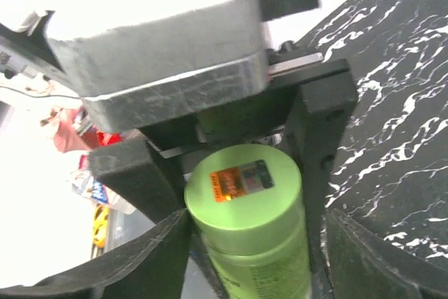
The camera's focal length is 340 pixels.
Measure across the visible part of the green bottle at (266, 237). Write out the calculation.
Physical size: about 4.6 cm
Endpoints: (205, 244), (306, 233)
Size in the image = sqrt((306 - 205)^2 + (244 - 233)^2) = 102 px
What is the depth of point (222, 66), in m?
0.072
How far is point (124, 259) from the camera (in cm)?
8.9
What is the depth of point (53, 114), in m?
1.336
